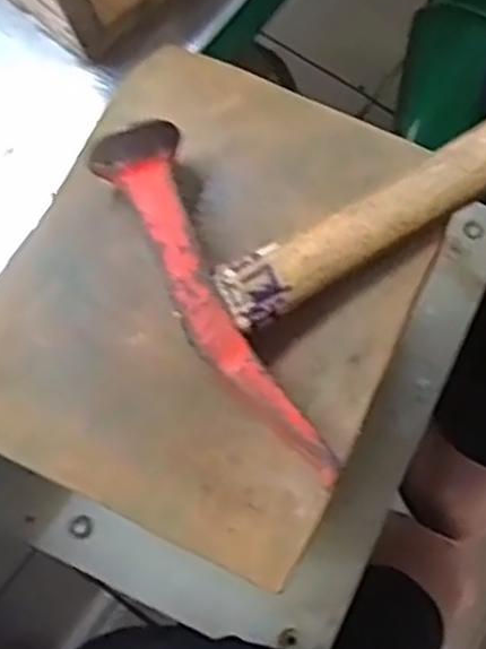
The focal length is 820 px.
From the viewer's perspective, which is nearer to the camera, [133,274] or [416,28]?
[133,274]

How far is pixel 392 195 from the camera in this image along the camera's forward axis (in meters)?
0.307

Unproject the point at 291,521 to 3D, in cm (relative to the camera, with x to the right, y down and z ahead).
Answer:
(1.8, 7.0, 30.0)

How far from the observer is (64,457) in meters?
0.310

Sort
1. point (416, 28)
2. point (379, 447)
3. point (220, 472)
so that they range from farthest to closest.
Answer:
point (416, 28), point (379, 447), point (220, 472)

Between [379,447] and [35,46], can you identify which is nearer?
[35,46]

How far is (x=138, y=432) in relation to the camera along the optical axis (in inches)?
12.25

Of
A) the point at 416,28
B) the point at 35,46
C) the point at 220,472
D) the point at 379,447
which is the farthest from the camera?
the point at 416,28

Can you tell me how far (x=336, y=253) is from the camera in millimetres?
300

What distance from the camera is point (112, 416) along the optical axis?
12.35 inches

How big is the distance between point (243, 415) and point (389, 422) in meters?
0.173

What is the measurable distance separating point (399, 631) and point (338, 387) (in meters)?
0.314

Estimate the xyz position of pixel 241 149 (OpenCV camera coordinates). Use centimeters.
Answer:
(0.0, -7.1, 32.7)

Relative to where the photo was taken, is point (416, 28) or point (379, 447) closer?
point (379, 447)

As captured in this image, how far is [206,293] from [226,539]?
0.088 m

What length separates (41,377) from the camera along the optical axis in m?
0.318

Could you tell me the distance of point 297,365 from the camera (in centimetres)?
31.1

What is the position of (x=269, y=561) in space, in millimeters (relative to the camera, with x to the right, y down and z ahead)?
(11, 84, 300)

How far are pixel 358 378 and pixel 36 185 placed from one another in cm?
17.4

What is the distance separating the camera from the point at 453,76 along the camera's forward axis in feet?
2.152

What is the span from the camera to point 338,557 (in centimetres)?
44.0

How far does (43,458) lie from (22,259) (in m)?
0.077
